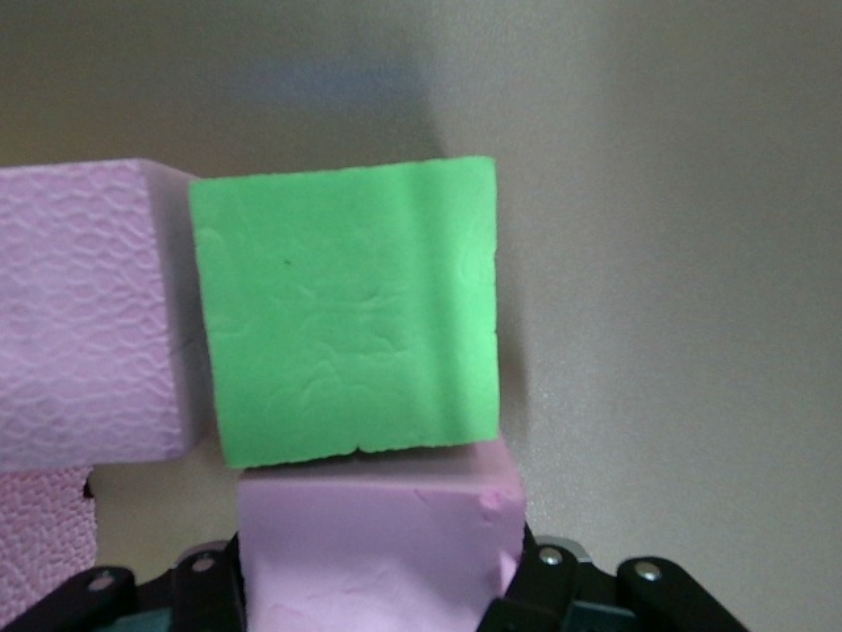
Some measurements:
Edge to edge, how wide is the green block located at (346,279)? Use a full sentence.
A grasp on the green block located at (346,279) requires a jaw opening of about 2.3 inches.

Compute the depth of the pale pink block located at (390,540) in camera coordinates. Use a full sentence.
From where the picture was taken, the pale pink block located at (390,540) is about 4.2 inches away.

